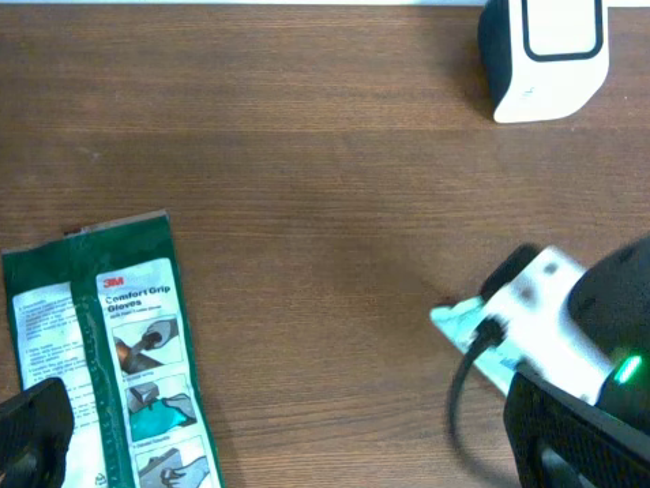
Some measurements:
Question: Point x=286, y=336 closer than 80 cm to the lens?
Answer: yes

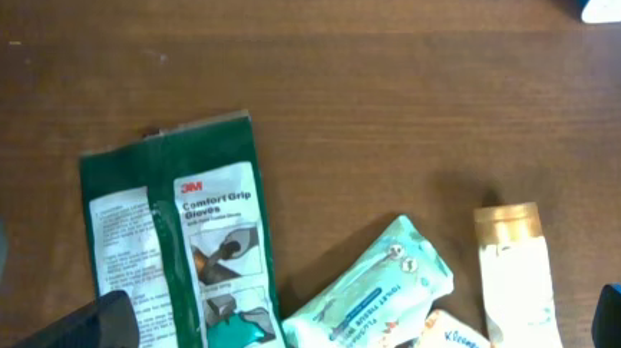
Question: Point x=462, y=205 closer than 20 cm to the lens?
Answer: no

